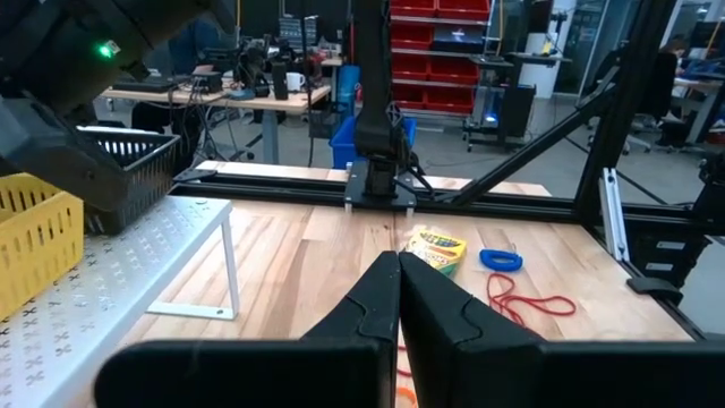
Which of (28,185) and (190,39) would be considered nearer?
(28,185)

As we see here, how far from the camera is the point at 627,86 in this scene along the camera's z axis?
0.535 metres

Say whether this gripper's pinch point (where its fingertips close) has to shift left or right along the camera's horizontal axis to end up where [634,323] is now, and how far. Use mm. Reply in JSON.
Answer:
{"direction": "right", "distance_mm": 302}

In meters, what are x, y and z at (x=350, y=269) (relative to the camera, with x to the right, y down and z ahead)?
(-0.020, 0.083, 0.490)

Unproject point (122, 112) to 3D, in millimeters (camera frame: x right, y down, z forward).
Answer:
(-1954, -760, 2924)

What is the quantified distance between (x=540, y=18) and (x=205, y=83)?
117.39 inches

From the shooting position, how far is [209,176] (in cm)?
70.3

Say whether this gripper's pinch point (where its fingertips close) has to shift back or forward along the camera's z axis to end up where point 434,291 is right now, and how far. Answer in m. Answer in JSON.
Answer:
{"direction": "back", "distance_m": 0.032}

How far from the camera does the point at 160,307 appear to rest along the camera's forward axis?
1.327 feet

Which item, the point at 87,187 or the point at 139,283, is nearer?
the point at 87,187

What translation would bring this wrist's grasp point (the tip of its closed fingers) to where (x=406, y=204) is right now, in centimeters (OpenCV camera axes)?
(5.9, -2.4, 52.1)

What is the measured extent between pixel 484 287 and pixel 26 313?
0.436m

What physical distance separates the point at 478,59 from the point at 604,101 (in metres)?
3.127

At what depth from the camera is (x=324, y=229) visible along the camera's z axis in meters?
0.581

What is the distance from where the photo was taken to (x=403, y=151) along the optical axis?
24.33 inches

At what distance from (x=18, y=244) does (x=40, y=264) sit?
0.024 meters

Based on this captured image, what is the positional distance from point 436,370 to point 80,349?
0.656 ft

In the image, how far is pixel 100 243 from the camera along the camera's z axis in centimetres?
26.8

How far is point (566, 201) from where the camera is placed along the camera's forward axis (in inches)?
26.60

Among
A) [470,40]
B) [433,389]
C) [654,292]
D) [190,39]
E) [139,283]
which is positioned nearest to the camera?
[433,389]

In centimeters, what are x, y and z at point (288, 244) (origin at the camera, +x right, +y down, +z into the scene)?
(-11.3, 5.4, 53.5)

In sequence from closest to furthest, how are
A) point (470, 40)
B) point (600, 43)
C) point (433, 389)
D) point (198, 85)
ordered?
point (433, 389)
point (198, 85)
point (470, 40)
point (600, 43)

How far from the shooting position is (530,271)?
1.663 feet

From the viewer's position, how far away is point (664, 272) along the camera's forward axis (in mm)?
650

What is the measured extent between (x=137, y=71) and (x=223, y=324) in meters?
0.265

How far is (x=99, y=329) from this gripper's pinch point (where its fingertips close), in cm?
18.4
